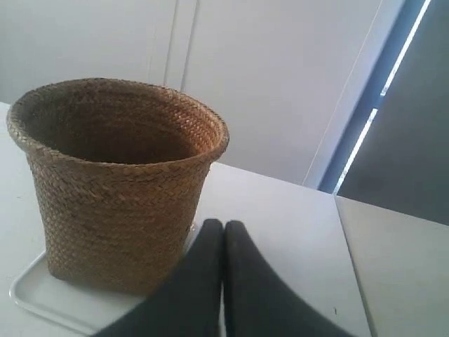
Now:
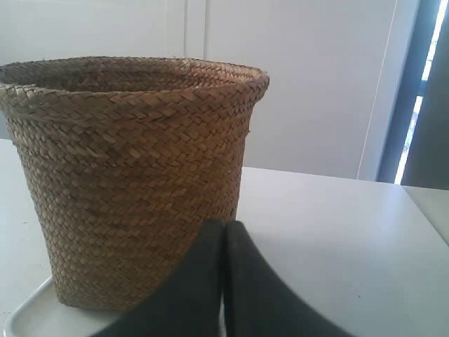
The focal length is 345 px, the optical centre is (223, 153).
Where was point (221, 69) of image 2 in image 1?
[197, 107]
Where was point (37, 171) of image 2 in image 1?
[48, 193]
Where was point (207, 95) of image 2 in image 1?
[178, 168]
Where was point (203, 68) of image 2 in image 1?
[182, 102]
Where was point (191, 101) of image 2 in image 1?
[167, 172]
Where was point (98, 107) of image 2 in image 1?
[102, 174]
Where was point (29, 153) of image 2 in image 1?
[44, 181]
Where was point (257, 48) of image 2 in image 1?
[240, 43]
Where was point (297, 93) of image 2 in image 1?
[270, 90]
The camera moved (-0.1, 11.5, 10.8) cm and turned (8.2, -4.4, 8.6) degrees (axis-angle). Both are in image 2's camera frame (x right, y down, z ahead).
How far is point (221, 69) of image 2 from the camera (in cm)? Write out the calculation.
In image 1: (197, 107)
Lens distortion: small
With the camera's turn undone = (197, 107) rotated by (-8.2, 4.4, -8.6) degrees = (221, 159)
Shift in y = 159 - 69 = 90 px
Pixels from centre = 159 - 153 = 6 px
Depth = (focal length * move down - pixels from centre * move ahead) / shift = (345 * 11.5 - 6 * 10.8) / 90 = (3967.5 - 64.8) / 90 = 3902.7 / 90 = 43.4 cm
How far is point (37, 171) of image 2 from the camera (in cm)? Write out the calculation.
In image 1: (48, 193)
Lens distortion: small
With the camera's turn undone = (48, 193) rotated by (-8.2, 4.4, -8.6) degrees = (87, 266)
Shift in y = 266 - 171 = 95 px
Pixels from centre = 266 - 153 = 113 px
Depth = (focal length * move down - pixels from centre * move ahead) / shift = (345 * 11.5 - 113 * 10.8) / 95 = (3967.5 - 1220.4) / 95 = 2747.1 / 95 = 28.9 cm
